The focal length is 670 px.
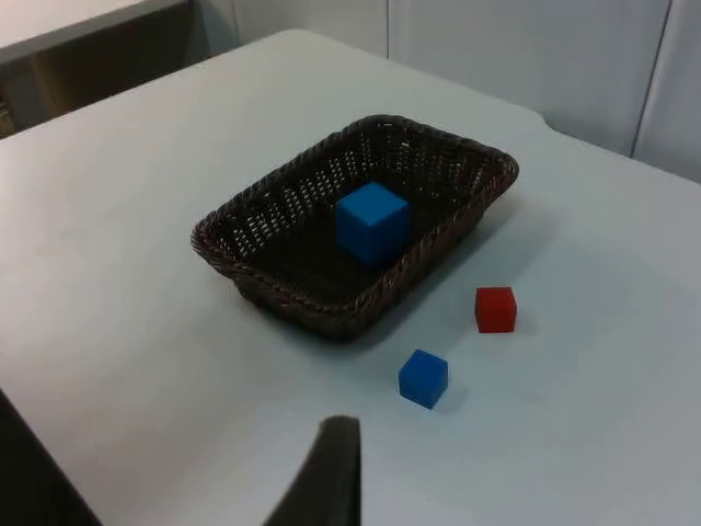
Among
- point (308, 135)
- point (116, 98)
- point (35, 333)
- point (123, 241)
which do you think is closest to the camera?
point (35, 333)

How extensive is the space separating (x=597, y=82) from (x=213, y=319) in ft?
1.754

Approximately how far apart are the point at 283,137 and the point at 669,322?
1.651 feet

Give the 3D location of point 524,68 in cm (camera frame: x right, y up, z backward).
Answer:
(22.3, 27.3, -86.0)

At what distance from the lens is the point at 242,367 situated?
1.822ft

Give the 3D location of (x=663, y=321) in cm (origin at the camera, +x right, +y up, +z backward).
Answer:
(26.9, -3.4, -57.8)

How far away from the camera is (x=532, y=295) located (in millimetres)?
609

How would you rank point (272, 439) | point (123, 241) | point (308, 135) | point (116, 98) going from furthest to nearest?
point (116, 98) → point (308, 135) → point (123, 241) → point (272, 439)

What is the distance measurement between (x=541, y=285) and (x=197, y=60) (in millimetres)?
1026

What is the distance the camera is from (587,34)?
2.550ft

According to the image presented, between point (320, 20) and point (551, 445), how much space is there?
2.725ft

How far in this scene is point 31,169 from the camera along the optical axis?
32.01 inches

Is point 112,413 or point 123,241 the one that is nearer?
point 112,413

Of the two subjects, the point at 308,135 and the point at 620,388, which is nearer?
the point at 620,388

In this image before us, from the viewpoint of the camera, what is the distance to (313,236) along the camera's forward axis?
672 mm

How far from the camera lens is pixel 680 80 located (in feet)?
2.388

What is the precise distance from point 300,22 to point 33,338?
2.440ft

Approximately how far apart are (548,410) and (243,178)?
44.5 cm

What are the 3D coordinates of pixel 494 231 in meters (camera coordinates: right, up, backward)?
(0.149, 0.051, -0.685)

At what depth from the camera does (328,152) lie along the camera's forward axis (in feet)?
2.268

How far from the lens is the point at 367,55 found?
1040 millimetres

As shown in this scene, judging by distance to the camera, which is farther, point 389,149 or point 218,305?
point 389,149

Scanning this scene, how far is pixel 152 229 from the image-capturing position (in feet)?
2.328
